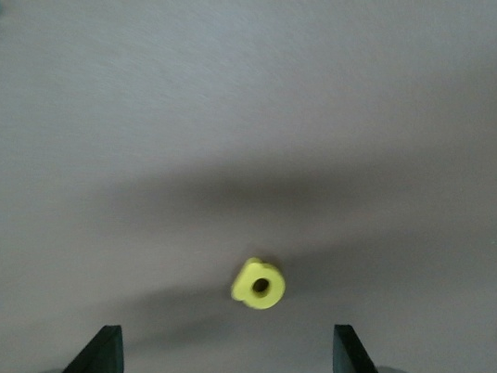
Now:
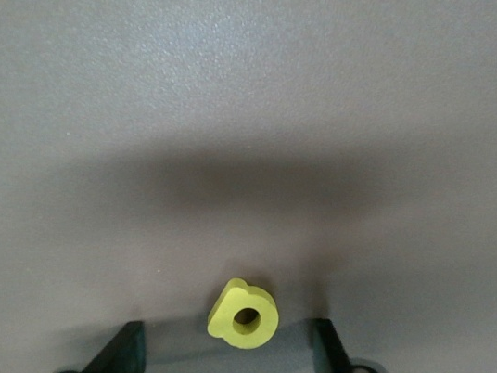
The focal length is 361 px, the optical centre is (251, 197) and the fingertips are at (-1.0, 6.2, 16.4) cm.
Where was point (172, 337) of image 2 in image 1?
[205, 300]
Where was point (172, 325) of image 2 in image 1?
[204, 292]
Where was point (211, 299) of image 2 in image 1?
[235, 272]
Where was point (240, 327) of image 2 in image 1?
[256, 293]
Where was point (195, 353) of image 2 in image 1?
[222, 314]
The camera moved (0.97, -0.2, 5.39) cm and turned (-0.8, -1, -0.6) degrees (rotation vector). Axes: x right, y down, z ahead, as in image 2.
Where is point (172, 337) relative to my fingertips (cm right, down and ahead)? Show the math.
Same point in image 1: (205, 300)
Lens distortion: small
With the camera's turn undone = (205, 300) rotated by (0.8, 1, 0.6) degrees = (211, 294)
Disparity in y = 294 − 337 = -43 px
Pixels from centre = 294 − 197 = 97 px
Depth = (focal length × move down − pixels from centre × move ahead) / disparity = (361 × (-0.2) − 97 × 5.39) / (-43) = (-72.2 − 522.83) / (-43) = -595.03 / (-43) = 13.8 cm
Right of the camera = (x − centre x) × depth / focal length = (172 − 251) × 13.8 / 361 = -3.0 cm
Down from the camera = (y − centre y) × depth / focal length = (337 − 197) × 13.8 / 361 = 5.4 cm
From the fingertips = (right, down, depth) − fingertips = (-3.0, 5.4, 13.8) − (-1.0, 6.2, 16.4) = (-2.0, -0.8, -2.6) cm
Would the fingertips close on that exact spot? maybe
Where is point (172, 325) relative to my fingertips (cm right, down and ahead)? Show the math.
Same point in image 1: (204, 292)
Lens distortion: small
With the camera's turn undone = (204, 292) rotated by (0.8, 1, 0.6) degrees = (210, 286)
Disparity in y = 286 − 325 = -39 px
Pixels from centre = 286 − 197 = 89 px
Depth = (focal length × move down − pixels from centre × move ahead) / disparity = (361 × (-0.2) − 89 × 5.39) / (-39) = (-72.2 − 479.71) / (-39) = -551.91 / (-39) = 14.2 cm
Right of the camera = (x − centre x) × depth / focal length = (172 − 251) × 14.2 / 361 = -3.1 cm
Down from the camera = (y − centre y) × depth / focal length = (325 − 197) × 14.2 / 361 = 5.0 cm
From the fingertips = (right, down, depth) − fingertips = (-3.1, 5.0, 14.2) − (-1.0, 6.2, 16.4) = (-2.1, -1.2, -2.2) cm
Would the fingertips close on that exact spot? maybe
